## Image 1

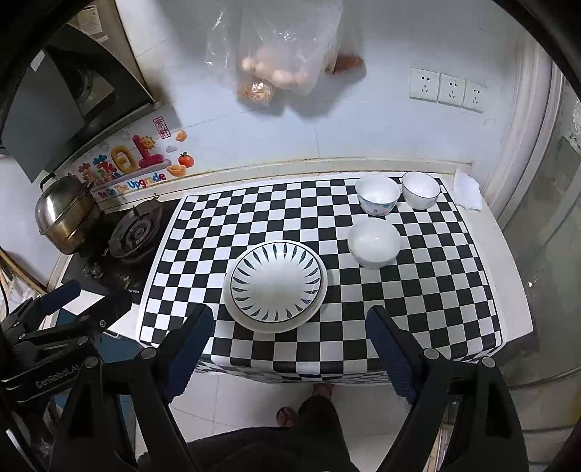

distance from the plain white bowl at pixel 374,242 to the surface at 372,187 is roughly 0.164 m
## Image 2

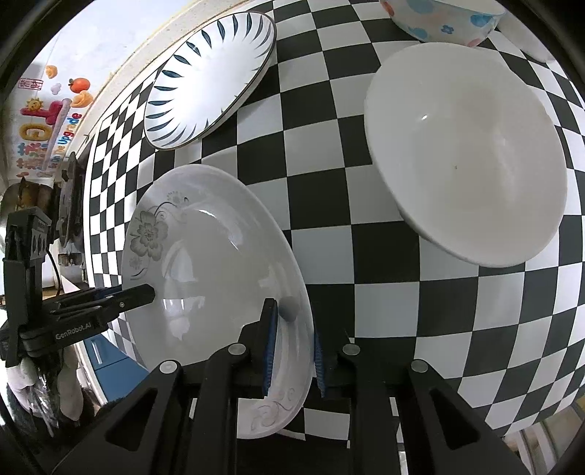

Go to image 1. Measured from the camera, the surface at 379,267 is 0.433 m away.
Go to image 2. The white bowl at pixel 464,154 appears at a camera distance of 0.106 m.
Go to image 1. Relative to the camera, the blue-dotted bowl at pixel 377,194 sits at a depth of 0.525 m.
